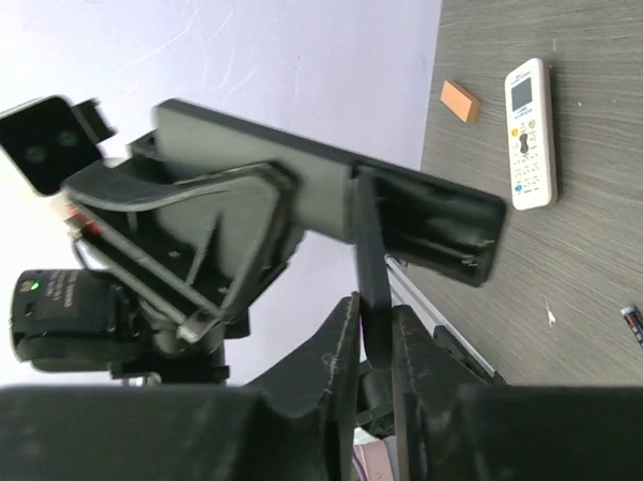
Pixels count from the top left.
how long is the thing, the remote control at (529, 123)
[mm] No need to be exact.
Around 131mm long.
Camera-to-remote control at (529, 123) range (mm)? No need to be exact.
About 412mm.
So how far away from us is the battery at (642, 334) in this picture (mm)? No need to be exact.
About 327mm from the camera.
